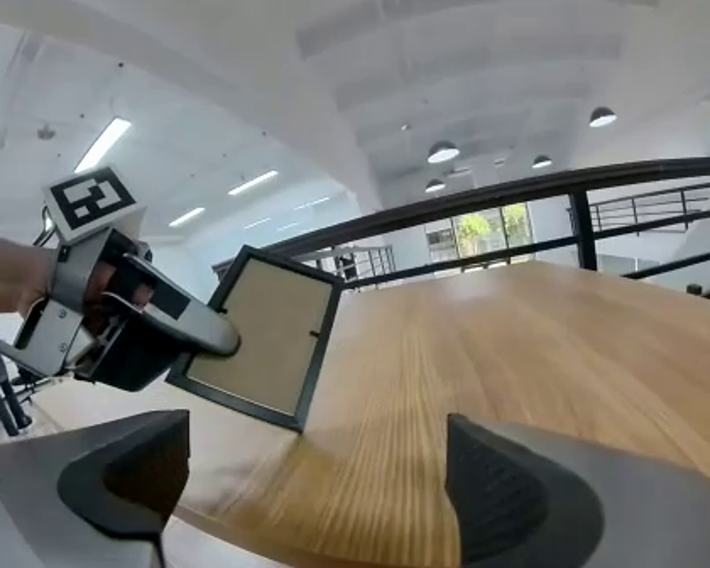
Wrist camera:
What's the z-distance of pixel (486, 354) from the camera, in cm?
25.2
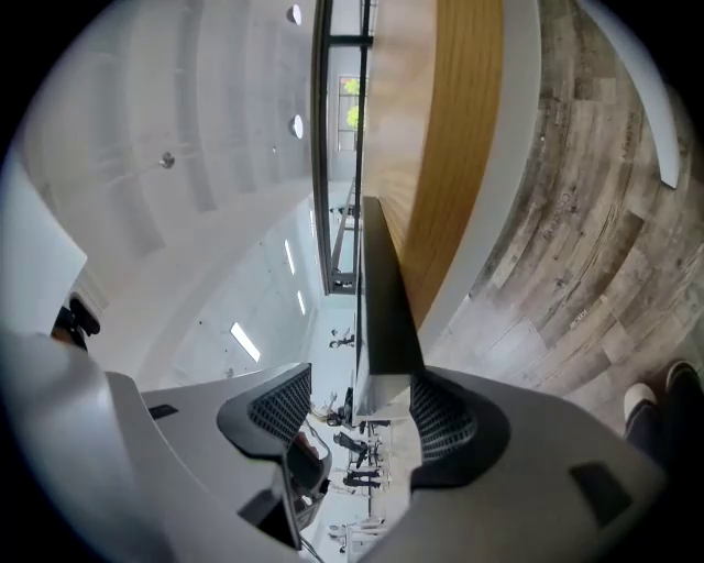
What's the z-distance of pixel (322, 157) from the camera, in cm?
69.6
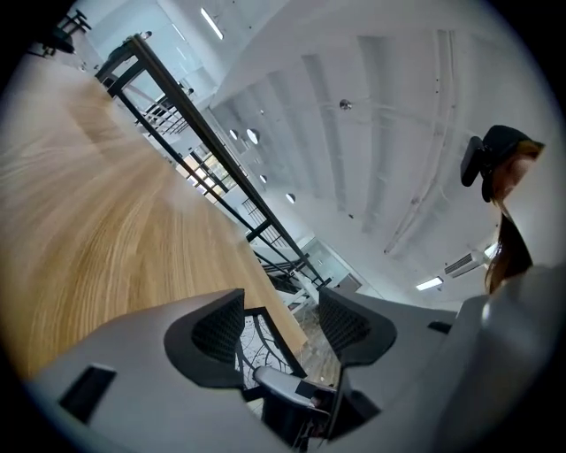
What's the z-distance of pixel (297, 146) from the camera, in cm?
419.7
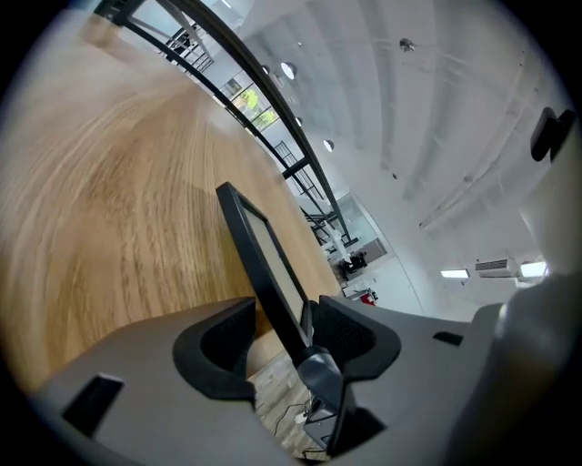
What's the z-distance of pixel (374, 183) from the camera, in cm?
451.8
